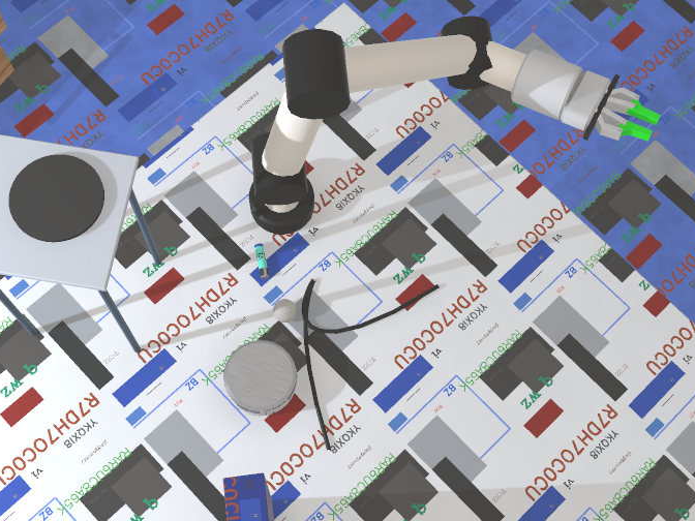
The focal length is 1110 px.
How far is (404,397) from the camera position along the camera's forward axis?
52.07 inches

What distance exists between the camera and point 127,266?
1.37 m

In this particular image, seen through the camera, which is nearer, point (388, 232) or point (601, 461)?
point (601, 461)

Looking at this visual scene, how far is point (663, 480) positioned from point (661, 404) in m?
0.09

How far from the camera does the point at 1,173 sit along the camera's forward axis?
1.10m

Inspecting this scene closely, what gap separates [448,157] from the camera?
1431 mm

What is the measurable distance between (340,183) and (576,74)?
327mm

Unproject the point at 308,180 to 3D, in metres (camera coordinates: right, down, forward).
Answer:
(-0.048, -0.100, 1.381)

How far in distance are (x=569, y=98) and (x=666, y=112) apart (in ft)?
3.79

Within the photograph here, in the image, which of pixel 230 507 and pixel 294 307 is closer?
pixel 230 507

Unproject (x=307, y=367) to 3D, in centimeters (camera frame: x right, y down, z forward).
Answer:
(-4.8, 12.8, 132.8)

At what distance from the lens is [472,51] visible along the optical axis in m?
1.30

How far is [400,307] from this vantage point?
1.35 metres

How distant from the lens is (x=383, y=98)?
1457 millimetres

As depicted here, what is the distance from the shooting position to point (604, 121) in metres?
1.30

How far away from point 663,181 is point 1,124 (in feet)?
4.56
